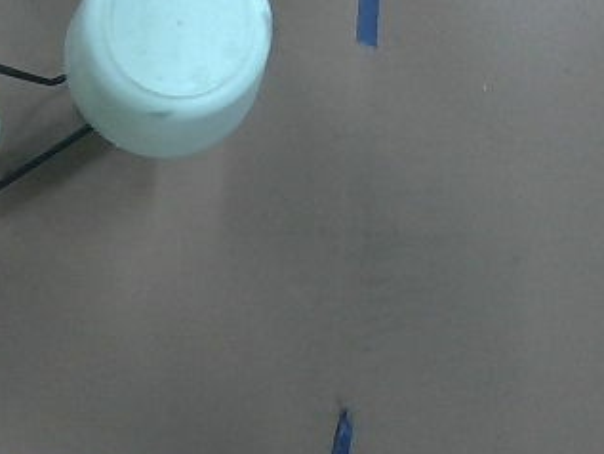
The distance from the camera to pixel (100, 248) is 40.5cm.
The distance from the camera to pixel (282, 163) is 41.5cm.
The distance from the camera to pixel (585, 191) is 42.7cm.
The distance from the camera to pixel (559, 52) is 42.9cm.
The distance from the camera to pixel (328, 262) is 41.5cm.
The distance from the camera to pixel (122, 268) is 40.6cm.
